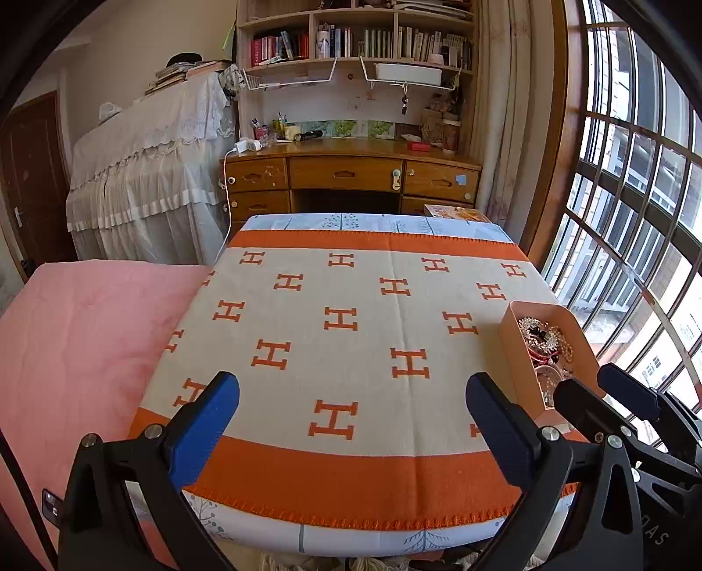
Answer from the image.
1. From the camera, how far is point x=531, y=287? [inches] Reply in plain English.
17.1 in from the camera.
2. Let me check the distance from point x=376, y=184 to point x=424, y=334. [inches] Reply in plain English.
Just about 35.2 in.
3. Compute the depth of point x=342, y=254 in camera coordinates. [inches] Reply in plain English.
That's 19.7 in.
